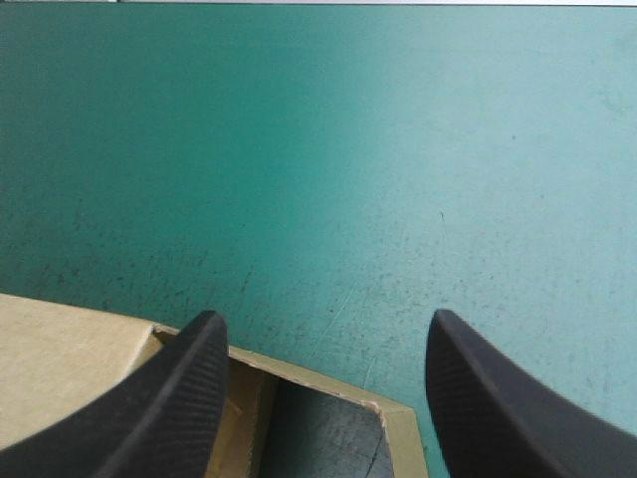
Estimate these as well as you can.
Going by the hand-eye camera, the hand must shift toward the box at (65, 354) down.
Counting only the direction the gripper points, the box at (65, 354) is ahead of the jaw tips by 90 millimeters.
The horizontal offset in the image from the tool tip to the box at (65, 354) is 119 millimeters left.
